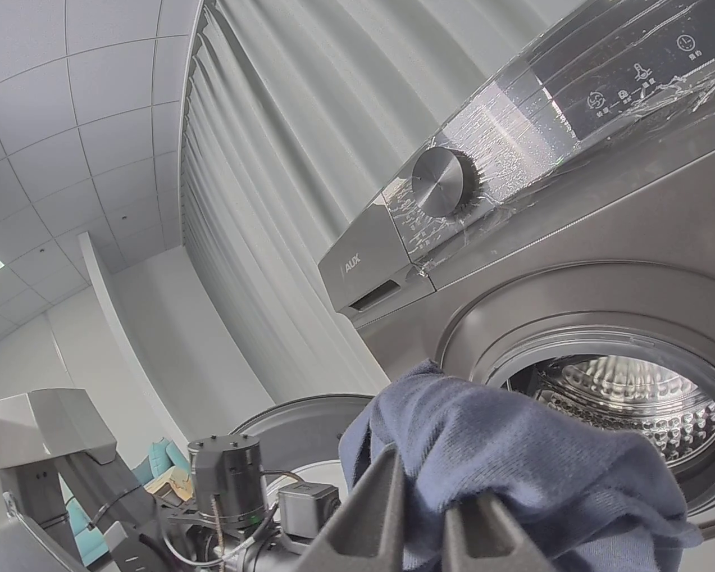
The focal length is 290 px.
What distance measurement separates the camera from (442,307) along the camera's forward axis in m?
0.306

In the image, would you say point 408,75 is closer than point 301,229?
Yes

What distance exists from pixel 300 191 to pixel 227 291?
2.237 m

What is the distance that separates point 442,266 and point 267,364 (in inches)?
124.65

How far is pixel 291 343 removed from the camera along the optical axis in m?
2.222

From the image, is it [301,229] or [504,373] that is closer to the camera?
[504,373]

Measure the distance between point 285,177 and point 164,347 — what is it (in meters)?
3.345

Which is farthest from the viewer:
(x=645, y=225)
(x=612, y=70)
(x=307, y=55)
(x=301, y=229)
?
(x=301, y=229)

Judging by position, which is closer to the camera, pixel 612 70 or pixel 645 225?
pixel 612 70

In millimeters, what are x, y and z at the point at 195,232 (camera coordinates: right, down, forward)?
(-1941, -621, 3315)

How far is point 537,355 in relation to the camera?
9.48 inches

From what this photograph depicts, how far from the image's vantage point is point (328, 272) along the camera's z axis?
1.511ft

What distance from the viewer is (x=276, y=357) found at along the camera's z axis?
2699 millimetres

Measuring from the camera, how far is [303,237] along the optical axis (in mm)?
1434

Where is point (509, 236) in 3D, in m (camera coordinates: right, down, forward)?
(0.120, -0.041, 0.212)

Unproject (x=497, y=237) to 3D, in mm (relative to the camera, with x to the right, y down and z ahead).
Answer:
(114, -41, 220)

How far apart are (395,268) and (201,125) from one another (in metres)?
2.437

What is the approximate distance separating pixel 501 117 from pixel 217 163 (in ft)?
7.454

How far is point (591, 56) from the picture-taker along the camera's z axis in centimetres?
11.2

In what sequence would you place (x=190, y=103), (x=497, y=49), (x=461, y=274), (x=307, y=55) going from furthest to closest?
(x=190, y=103)
(x=307, y=55)
(x=497, y=49)
(x=461, y=274)

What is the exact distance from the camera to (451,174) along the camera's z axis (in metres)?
0.214

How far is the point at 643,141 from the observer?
0.110m

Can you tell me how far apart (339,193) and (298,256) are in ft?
1.732
